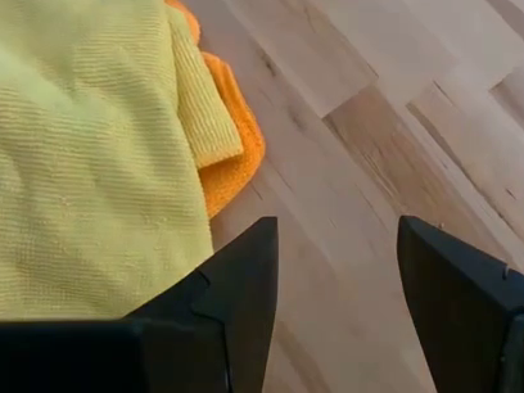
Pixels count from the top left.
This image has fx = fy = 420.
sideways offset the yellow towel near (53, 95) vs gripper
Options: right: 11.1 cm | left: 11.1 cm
left: 11.1 cm
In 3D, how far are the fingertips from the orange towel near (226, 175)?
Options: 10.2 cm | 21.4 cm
10.2 cm
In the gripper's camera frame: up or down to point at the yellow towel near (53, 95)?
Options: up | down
up
